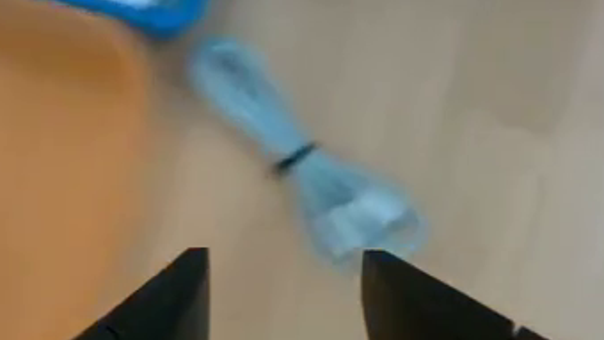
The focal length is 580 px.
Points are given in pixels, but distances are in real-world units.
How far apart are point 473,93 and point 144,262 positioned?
0.486 feet

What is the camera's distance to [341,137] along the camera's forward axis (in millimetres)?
236

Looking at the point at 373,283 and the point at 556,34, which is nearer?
the point at 373,283

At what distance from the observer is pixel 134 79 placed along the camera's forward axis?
8.97 inches

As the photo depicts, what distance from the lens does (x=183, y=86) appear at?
0.230 meters

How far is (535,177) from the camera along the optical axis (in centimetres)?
24.4

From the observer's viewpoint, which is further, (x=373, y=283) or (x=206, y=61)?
(x=206, y=61)

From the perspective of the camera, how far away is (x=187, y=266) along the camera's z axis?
9.4cm

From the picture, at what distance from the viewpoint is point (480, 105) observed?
244 millimetres

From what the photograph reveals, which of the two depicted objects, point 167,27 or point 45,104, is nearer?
point 167,27

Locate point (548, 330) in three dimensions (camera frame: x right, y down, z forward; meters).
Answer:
(0.094, 0.062, 0.238)

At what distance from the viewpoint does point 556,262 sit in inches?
9.49

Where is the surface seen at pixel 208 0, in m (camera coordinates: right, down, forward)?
(-0.039, -0.070, 0.235)

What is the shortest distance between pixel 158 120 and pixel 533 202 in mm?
153

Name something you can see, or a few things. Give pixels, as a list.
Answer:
- coiled pale-blue cable [299,182]

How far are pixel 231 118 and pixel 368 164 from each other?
0.190 feet

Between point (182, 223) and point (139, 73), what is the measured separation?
0.063m

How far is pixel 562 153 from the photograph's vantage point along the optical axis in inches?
9.68
